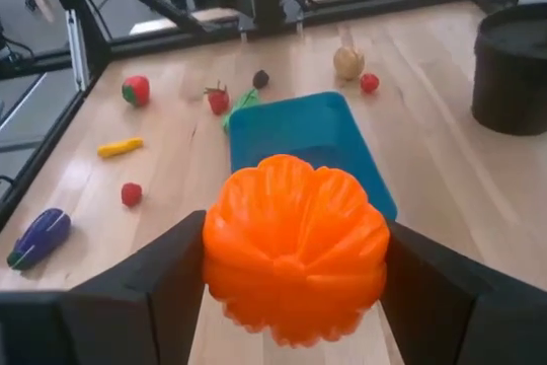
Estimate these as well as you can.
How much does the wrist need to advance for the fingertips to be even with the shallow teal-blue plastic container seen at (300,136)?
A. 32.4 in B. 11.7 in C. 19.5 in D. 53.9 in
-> B
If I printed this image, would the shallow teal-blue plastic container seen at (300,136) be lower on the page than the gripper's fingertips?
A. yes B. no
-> B
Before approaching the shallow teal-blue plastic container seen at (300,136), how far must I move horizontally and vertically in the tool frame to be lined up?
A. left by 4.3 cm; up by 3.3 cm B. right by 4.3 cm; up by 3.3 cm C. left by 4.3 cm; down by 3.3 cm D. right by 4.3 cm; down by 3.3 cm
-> D
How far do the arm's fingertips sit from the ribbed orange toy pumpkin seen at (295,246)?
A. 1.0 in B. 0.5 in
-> A
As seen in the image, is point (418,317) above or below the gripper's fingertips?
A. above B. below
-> B
